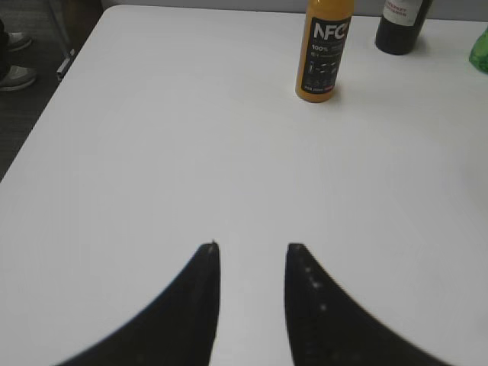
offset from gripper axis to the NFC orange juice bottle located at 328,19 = 8.8 centimeters right; 8.5 centimeters up
